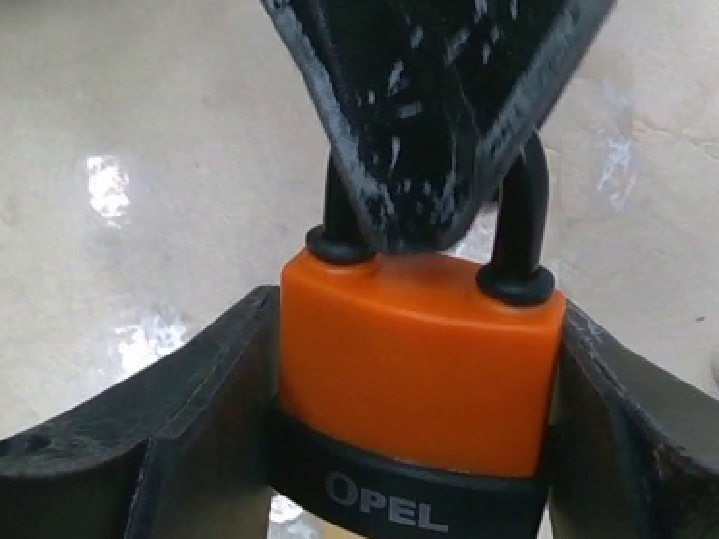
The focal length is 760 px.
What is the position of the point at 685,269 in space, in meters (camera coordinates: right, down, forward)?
(0.111, 0.000, 0.252)

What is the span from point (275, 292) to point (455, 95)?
0.217 feet

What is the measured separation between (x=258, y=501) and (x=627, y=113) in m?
0.19

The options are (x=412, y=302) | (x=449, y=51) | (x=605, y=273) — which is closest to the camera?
(x=449, y=51)

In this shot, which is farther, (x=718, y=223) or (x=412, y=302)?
(x=718, y=223)

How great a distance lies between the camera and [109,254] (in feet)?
0.83

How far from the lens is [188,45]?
0.847ft

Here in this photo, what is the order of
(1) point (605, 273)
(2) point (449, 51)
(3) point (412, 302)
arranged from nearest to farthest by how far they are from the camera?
(2) point (449, 51) < (3) point (412, 302) < (1) point (605, 273)

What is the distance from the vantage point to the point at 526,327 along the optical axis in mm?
106

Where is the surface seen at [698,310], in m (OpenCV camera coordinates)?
(0.115, 0.014, 0.251)

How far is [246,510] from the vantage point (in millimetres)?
119

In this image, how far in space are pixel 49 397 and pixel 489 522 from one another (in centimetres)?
18.0

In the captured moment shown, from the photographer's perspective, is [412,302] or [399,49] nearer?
[399,49]

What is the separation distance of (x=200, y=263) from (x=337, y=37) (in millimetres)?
175

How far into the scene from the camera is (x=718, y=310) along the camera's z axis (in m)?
0.25

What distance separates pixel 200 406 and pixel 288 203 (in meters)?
0.17

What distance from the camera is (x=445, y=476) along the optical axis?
11.5cm

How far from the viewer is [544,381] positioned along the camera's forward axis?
10.9 cm

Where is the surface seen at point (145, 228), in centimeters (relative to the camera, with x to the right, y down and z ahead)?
(-7.0, -1.4, 25.5)

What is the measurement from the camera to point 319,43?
0.09 m

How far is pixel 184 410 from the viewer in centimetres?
9.0

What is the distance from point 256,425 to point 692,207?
0.624ft

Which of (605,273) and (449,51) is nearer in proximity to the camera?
(449,51)
